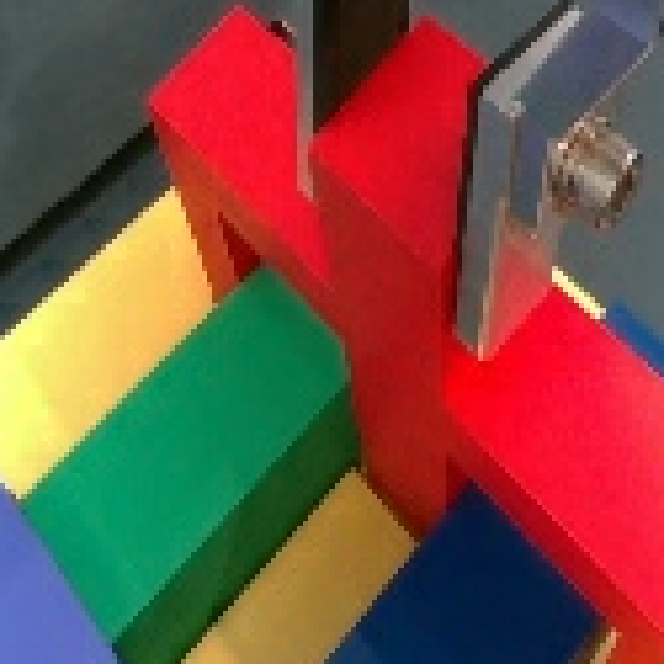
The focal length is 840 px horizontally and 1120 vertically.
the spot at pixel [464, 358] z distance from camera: 160 millimetres.
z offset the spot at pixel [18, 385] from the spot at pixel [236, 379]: 38 millimetres.
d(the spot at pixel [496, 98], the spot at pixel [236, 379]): 115 millimetres.
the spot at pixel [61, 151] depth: 342 millimetres.
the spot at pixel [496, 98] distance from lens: 107 millimetres.
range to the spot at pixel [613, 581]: 140 millimetres.
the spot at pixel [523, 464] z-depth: 150 millimetres.
